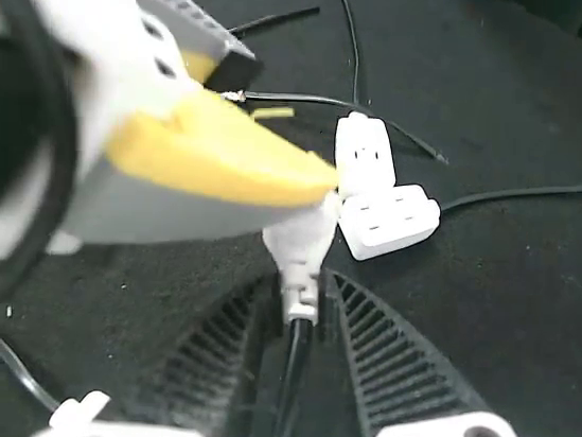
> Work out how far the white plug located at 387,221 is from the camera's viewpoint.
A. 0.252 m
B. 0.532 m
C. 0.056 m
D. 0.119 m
A
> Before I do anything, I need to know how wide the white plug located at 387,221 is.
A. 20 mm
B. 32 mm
B
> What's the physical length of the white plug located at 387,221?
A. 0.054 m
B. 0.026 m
A
